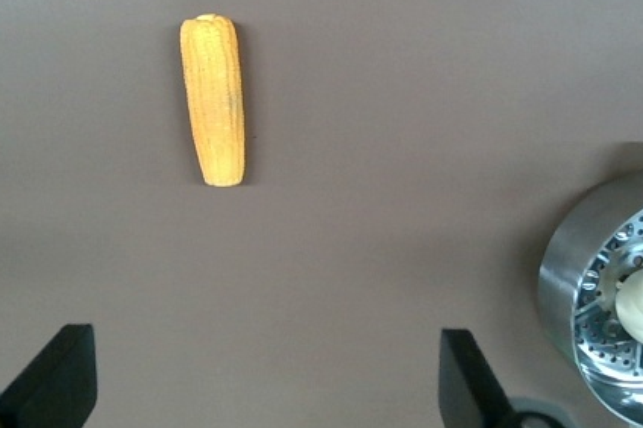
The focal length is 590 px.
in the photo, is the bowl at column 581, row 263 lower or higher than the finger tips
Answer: higher
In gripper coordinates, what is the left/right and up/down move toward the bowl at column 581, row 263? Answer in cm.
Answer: right 25.4 / down 10.1
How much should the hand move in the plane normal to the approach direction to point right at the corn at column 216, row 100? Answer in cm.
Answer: left 7.0 / up 4.3
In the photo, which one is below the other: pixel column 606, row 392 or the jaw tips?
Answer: pixel column 606, row 392
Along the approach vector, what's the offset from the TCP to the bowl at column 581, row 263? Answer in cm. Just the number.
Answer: 34.4
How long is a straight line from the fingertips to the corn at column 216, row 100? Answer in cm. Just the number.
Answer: 36.9
